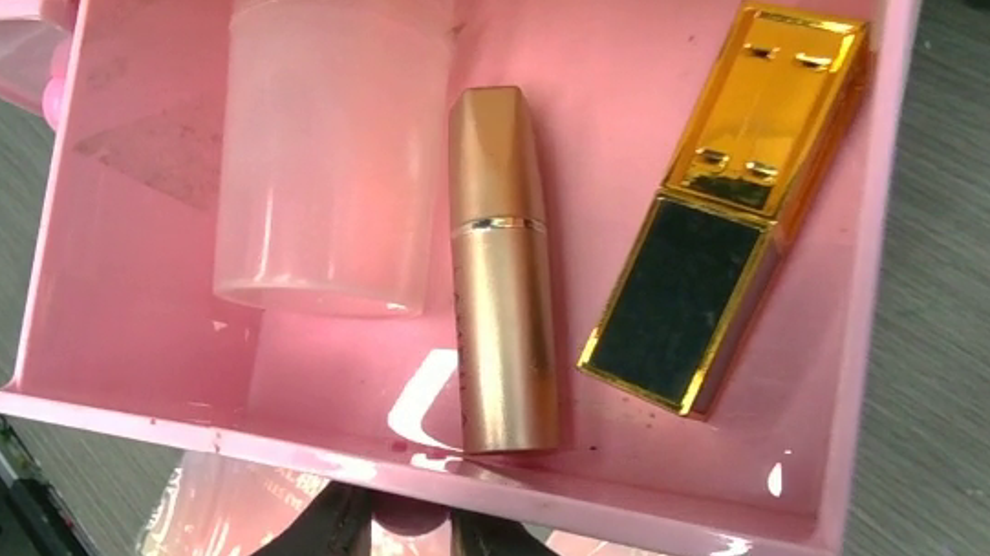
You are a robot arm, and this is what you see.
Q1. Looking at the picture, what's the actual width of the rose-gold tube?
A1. 1.9 centimeters

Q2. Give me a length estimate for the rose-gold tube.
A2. 7.5 centimeters

